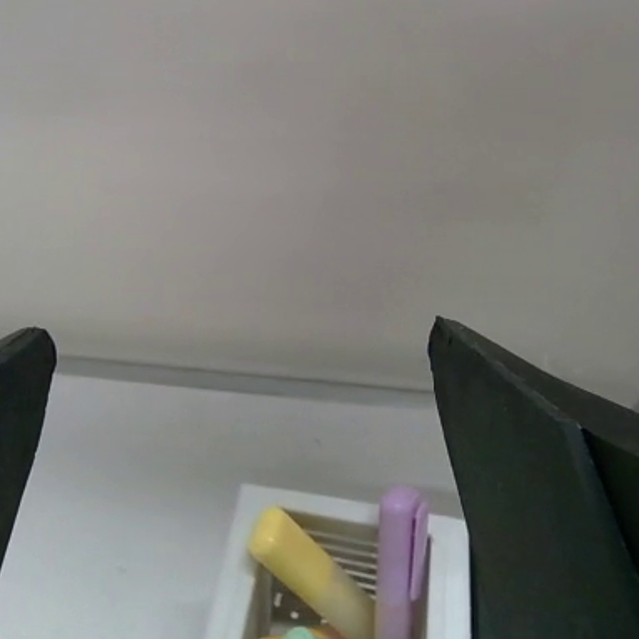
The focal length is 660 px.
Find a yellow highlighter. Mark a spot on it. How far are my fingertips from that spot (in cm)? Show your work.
Where the fingertips would meet: pixel (240, 338), depth ≈ 14.9 cm
Yellow highlighter: pixel (281, 544), depth ≈ 28.1 cm
Ahead = object depth - fingertip depth = 28.1 - 14.9 = 13.2 cm
Right of the fingertips ≈ 1.3 cm
Down from the fingertips ≈ 10.6 cm
Straight-line distance = sqrt(ahead^2 + right^2 + down^2) = sqrt(13.2^2 + 1.3^2 + 10.6^2) = 17.0 cm
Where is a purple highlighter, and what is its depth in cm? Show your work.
Position in the image: (402, 508)
Edge pixels: (377, 567), (424, 569)
Size in the image = sqrt((424 - 377)^2 + (569 - 567)^2) = 47 px
Real size ≈ 2.0 cm
Depth = focal length * real size / size in the image = 660 * 2.0 / 47 = 28.1 cm
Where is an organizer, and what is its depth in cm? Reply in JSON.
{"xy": [254, 606], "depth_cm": 28.0}
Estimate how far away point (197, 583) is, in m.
0.41
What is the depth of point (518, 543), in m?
0.10
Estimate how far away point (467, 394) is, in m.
0.12
